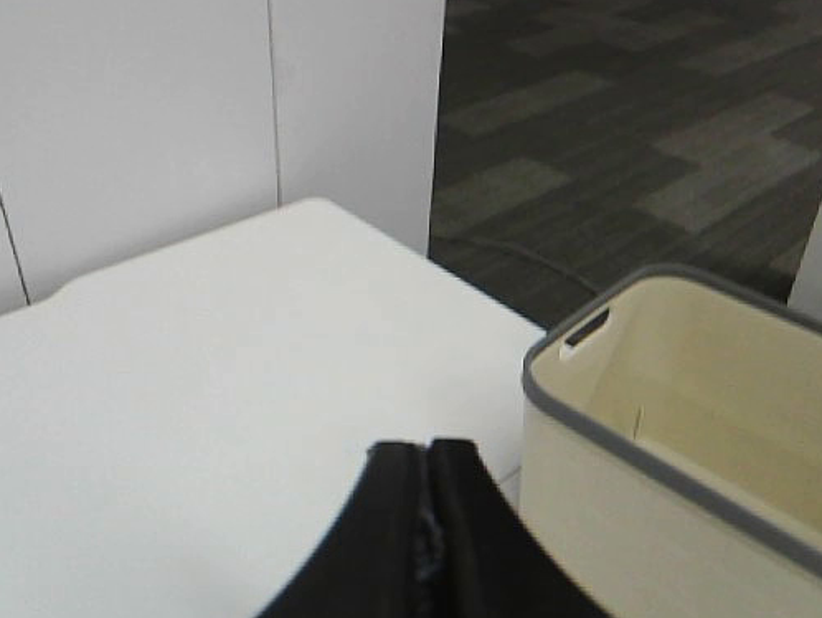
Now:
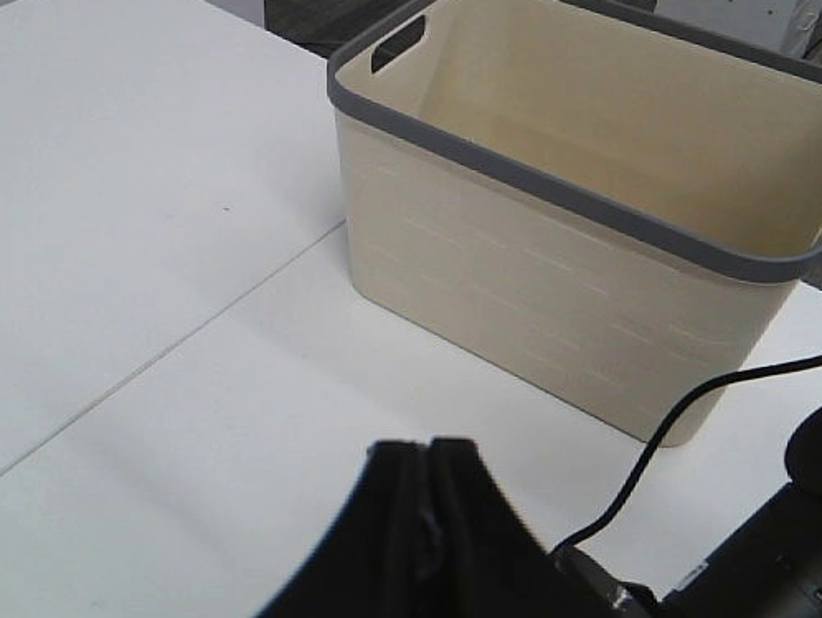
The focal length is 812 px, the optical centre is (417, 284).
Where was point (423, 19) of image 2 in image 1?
[609, 308]
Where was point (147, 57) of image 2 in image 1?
[337, 288]
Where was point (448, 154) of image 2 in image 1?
[640, 465]
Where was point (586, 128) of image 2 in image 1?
[762, 417]
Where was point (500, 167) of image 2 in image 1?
[694, 489]
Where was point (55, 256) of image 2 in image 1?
[246, 486]
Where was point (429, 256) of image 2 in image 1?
[606, 548]
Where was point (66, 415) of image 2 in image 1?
out of view
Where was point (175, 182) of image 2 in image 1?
[356, 418]
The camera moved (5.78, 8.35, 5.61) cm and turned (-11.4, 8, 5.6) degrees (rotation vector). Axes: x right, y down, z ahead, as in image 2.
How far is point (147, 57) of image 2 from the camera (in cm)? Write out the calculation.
In image 1: (337, 288)
Lens distortion: small
Corrected for the turn = (337, 288) rotated by (11.4, -8, -5.6) degrees = (210, 136)
Parallax in y = 136 - 57 = 79 px
Pixels from centre = 136 - 284 = -148 px
Depth = (focal length · move down - pixels from centre · move ahead) / parallax = (812 · 8.35 - (-148) · 5.61) / 79 = (6780.2 - (-830.28)) / 79 = 7610.48 / 79 = 96.3 cm
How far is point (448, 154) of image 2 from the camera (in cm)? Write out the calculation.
In image 1: (640, 465)
Lens distortion: small
Corrected for the turn = (640, 465) rotated by (11.4, -8, -5.6) degrees = (526, 282)
Parallax in y = 282 - 154 = 128 px
Pixels from centre = 282 - 284 = -2 px
Depth = (focal length · move down - pixels from centre · move ahead) / parallax = (812 · 8.35 - (-2) · 5.61) / 128 = (6780.2 - (-11.22)) / 128 = 6791.42 / 128 = 53.1 cm
